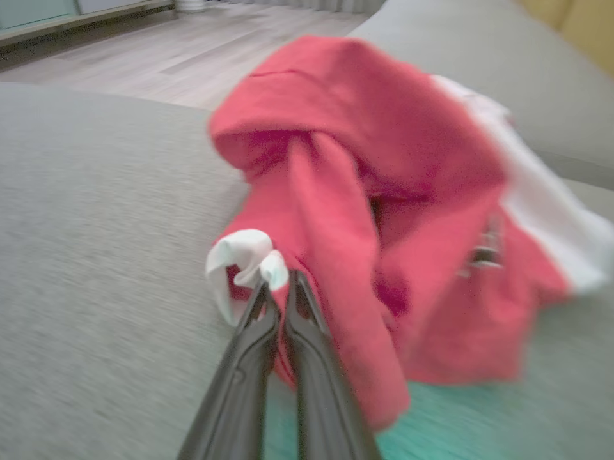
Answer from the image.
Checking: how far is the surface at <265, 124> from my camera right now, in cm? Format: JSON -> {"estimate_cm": 11.6}
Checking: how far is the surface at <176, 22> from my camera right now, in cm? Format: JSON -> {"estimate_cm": 241.1}
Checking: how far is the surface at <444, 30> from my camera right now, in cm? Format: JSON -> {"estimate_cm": 69.3}
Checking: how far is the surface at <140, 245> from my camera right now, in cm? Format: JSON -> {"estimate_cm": 15.1}
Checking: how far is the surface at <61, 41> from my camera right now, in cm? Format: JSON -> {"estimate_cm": 192.7}
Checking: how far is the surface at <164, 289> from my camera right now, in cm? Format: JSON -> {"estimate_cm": 13.2}
